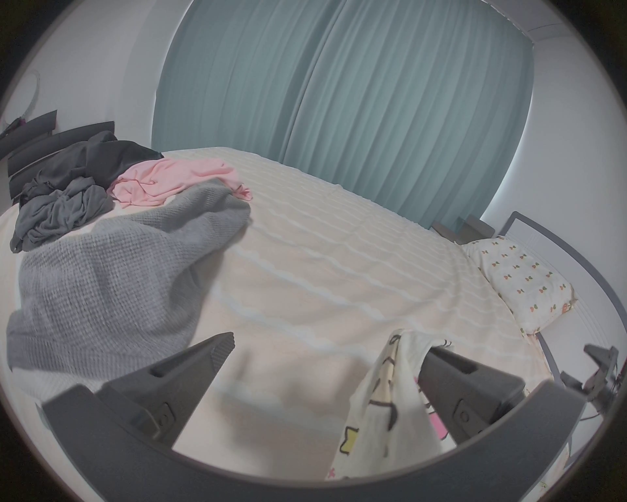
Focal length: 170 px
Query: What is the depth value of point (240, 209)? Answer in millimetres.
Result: 271 millimetres or so.
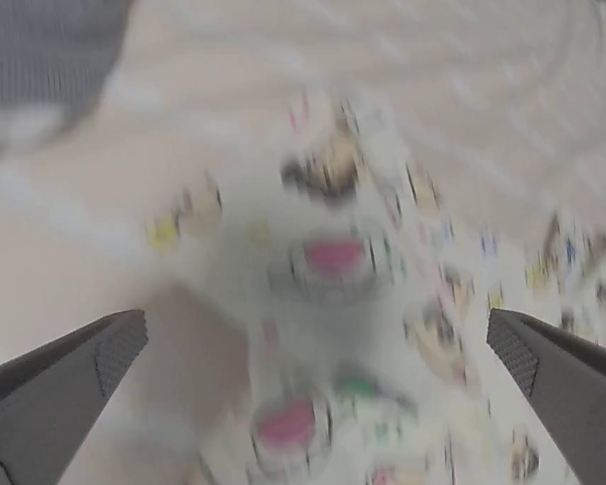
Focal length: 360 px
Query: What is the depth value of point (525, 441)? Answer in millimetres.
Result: 248 millimetres or so.
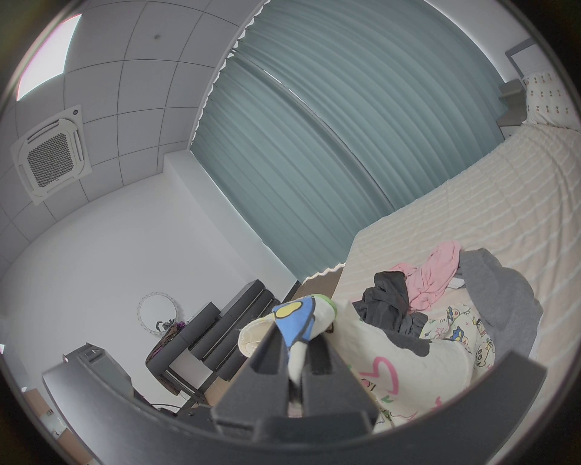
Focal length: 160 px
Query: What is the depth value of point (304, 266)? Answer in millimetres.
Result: 2189 millimetres or so.
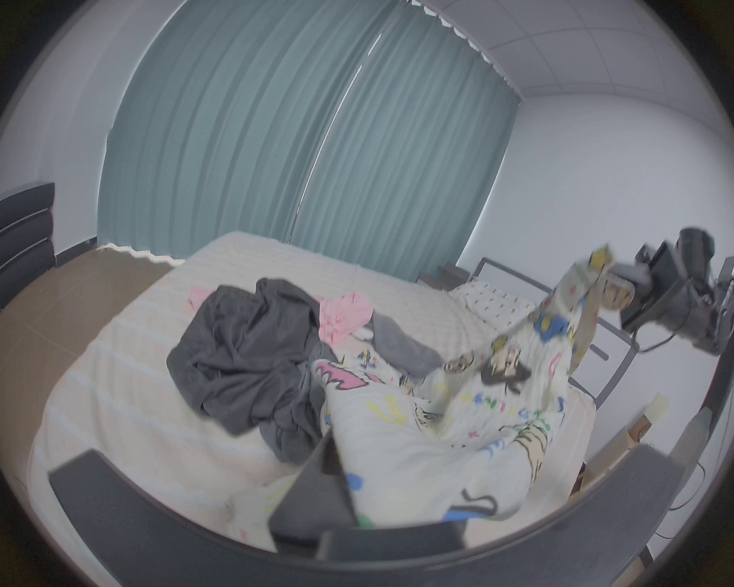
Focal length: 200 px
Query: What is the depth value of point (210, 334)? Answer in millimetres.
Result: 279 millimetres or so.
